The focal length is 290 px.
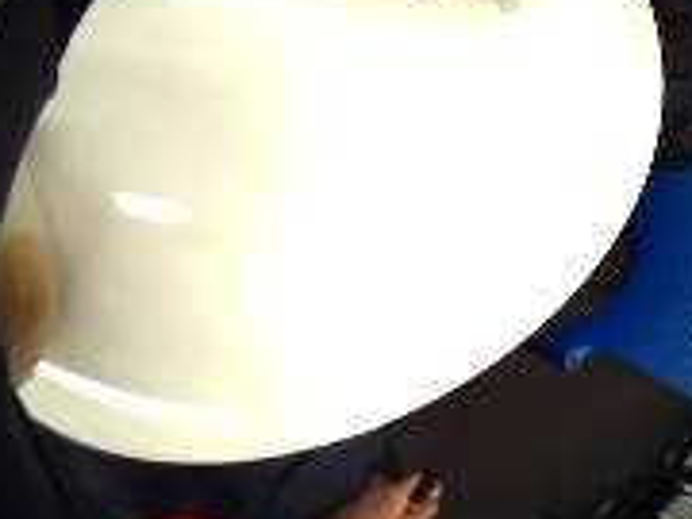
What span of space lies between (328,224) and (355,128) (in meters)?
0.049

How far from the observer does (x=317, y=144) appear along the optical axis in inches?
5.23

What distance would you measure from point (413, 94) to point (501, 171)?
66mm

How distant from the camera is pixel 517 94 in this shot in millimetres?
145

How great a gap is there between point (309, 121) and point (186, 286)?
0.094m

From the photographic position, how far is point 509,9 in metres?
0.140

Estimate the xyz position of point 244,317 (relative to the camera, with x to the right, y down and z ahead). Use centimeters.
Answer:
(-4.7, 2.6, 13.1)

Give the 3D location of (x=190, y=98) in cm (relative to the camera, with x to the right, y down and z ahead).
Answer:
(-7.9, -7.7, 12.5)

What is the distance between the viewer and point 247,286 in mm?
131

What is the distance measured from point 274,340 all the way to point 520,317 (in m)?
0.143

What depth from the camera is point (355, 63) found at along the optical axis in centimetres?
13.2

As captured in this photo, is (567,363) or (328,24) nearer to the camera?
(328,24)

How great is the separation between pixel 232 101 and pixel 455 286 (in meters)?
0.145

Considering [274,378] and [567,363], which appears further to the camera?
[567,363]

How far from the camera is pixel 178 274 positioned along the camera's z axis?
0.127 metres

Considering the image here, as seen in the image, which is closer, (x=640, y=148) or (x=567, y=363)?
(x=640, y=148)

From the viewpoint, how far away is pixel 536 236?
152 mm

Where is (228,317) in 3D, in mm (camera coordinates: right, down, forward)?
(-54, 25, 130)

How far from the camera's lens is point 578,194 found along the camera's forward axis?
156 mm

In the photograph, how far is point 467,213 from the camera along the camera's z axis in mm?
145

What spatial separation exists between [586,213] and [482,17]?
0.155 metres
